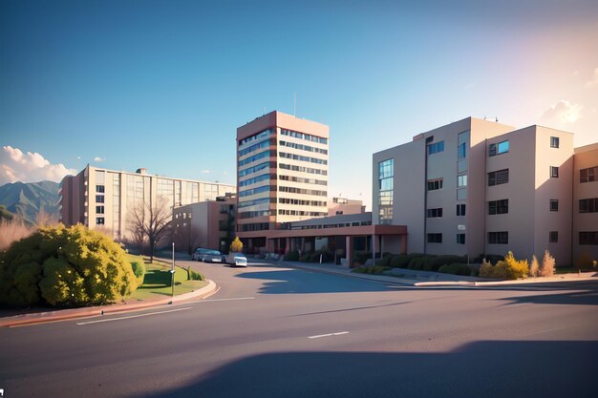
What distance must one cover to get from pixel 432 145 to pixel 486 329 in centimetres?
3004

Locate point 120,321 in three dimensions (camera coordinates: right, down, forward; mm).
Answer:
(-5779, 3966, 11609)

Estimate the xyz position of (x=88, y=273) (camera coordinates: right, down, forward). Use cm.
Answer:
(-788, 279, 1339)

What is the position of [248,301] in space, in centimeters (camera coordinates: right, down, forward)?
(-226, 460, 1611)

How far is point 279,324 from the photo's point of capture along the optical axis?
35.4 ft

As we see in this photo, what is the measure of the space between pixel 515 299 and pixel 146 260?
35.2m

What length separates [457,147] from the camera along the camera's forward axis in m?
34.2

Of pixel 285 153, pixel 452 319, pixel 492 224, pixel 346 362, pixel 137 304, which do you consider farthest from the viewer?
pixel 285 153

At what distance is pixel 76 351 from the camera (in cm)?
811

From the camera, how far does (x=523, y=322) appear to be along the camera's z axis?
1092cm

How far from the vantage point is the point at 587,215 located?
30641mm

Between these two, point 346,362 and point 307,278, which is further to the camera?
point 307,278

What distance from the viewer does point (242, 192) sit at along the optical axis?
74.8 m

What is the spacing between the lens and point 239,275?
2944 cm

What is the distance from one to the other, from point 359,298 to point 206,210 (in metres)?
62.4

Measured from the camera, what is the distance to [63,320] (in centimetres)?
1188

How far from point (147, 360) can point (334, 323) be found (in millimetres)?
5559

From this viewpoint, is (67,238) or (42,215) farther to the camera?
(42,215)

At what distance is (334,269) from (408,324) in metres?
24.6

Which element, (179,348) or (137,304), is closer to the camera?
(179,348)

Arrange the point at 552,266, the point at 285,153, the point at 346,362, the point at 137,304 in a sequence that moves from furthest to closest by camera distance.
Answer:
the point at 285,153
the point at 552,266
the point at 137,304
the point at 346,362

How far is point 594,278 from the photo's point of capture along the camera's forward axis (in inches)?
1029

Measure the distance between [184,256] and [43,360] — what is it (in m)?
51.5
